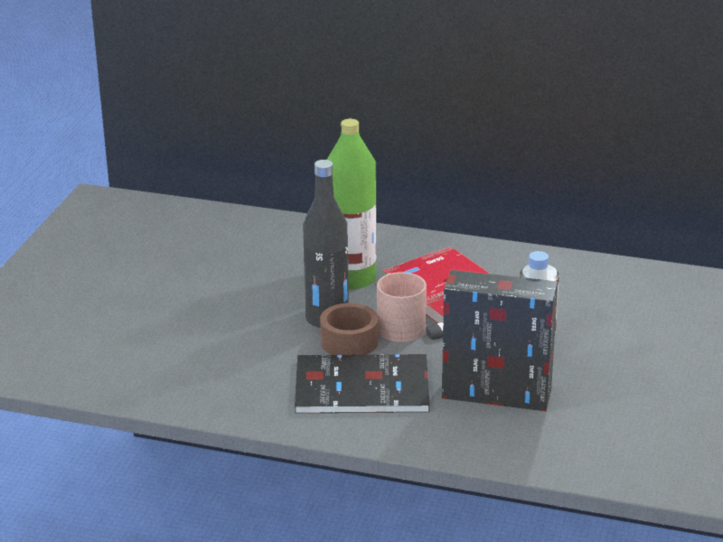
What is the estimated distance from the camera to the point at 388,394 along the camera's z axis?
8.746 feet

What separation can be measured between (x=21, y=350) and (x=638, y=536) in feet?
4.723

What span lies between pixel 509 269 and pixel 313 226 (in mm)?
442

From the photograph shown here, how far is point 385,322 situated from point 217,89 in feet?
2.466

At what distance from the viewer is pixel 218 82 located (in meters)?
3.306

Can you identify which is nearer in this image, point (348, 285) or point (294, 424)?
point (294, 424)

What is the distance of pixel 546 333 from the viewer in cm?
256.9

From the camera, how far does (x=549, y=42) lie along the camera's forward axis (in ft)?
10.046

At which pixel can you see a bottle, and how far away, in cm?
(324, 248), 278.0 cm

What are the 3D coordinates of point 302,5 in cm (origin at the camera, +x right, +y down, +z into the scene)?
(-11.4, -51.0, 316.8)

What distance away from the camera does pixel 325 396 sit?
8.737ft

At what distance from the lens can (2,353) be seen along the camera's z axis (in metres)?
2.803

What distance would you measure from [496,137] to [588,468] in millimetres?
881

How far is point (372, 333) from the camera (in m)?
2.781

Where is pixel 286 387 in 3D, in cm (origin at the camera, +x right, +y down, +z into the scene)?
(-12.2, 19.2, 270.8)

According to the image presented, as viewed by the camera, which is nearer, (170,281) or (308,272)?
(308,272)

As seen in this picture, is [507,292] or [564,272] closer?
[507,292]

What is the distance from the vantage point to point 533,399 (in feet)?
8.654
